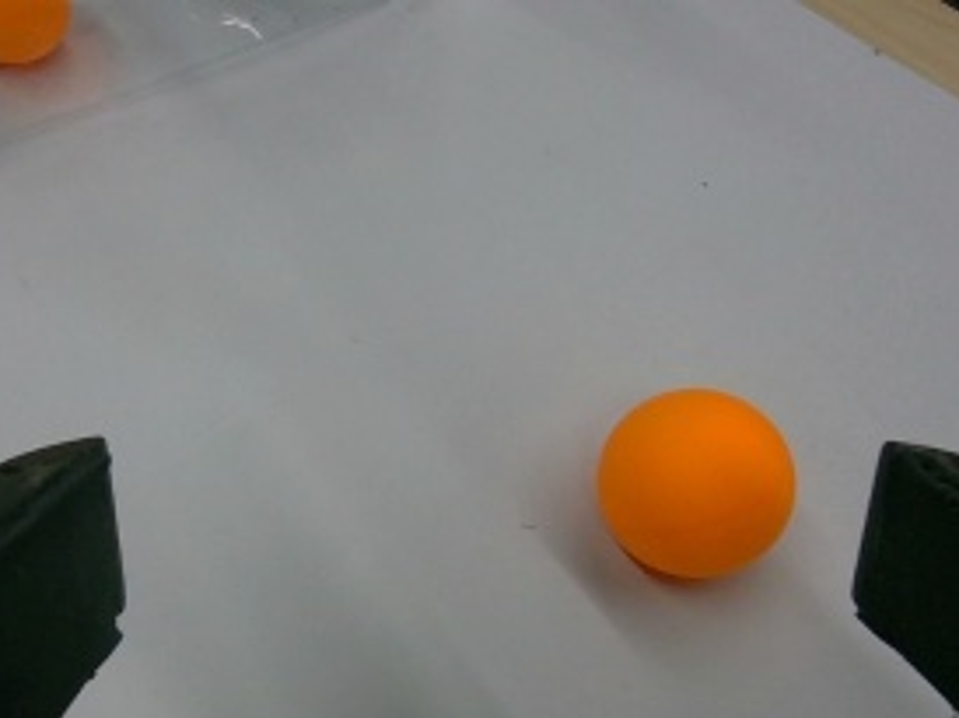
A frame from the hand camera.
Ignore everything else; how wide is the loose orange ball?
Around 0.039 metres.
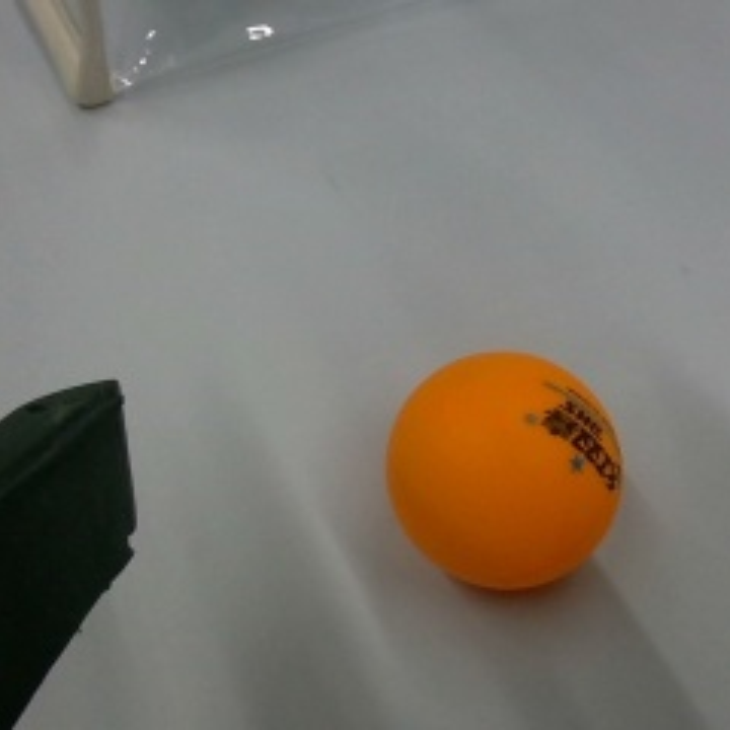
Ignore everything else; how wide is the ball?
Around 0.037 metres.
